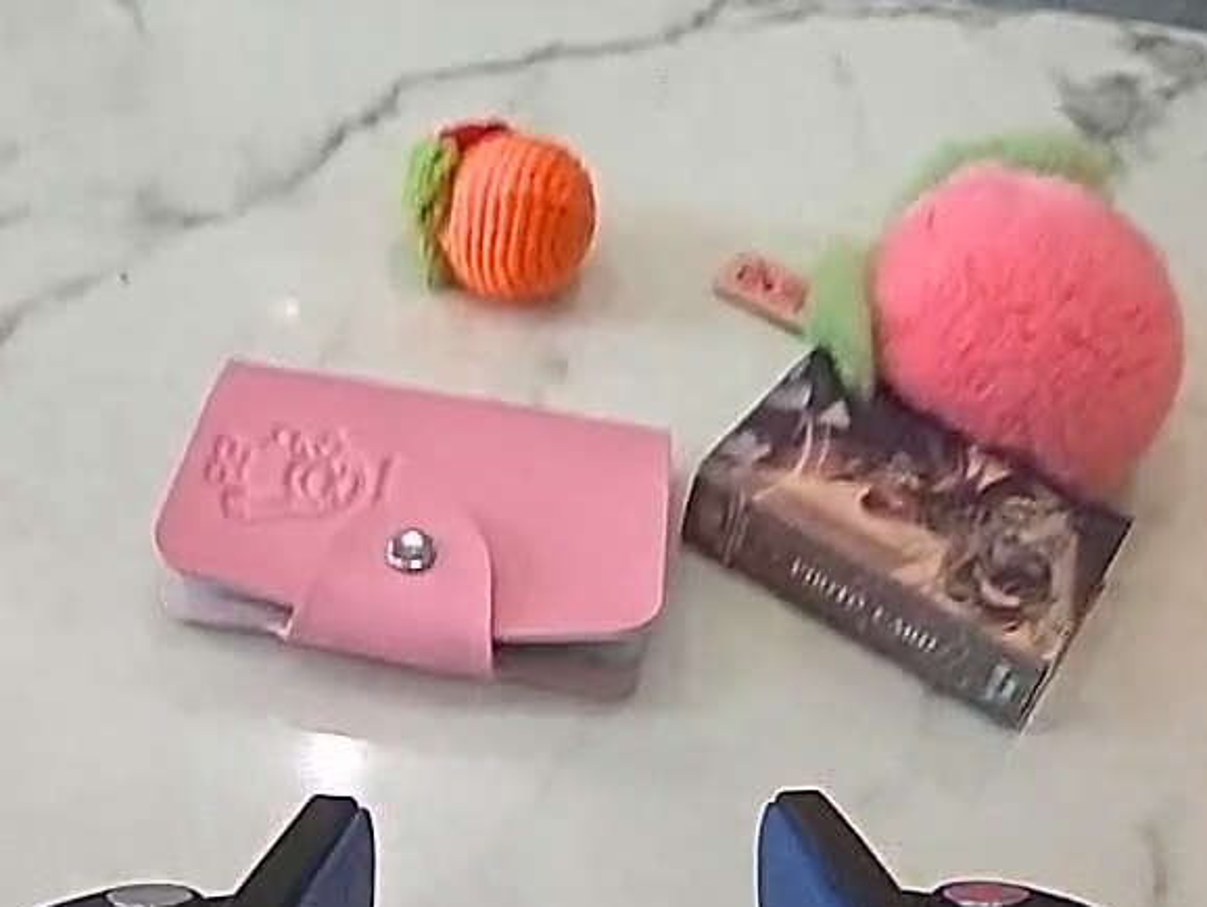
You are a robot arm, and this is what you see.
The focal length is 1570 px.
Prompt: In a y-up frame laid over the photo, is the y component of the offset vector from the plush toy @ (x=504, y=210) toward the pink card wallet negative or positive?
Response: Negative.

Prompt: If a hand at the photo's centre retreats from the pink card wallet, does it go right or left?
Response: Right.

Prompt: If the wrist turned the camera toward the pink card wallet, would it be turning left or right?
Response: Left.

